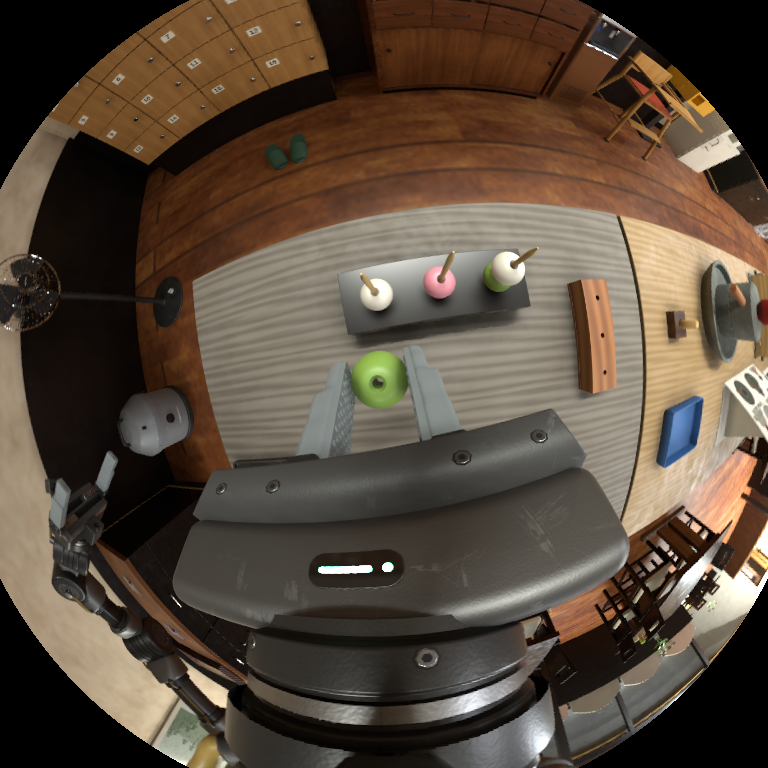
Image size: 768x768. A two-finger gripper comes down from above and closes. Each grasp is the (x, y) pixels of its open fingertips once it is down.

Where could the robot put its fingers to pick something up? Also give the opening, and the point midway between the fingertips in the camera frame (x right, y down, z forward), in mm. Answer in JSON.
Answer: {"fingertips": [[683, 309], [687, 339]], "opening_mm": 55, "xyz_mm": [543, -108, 225]}

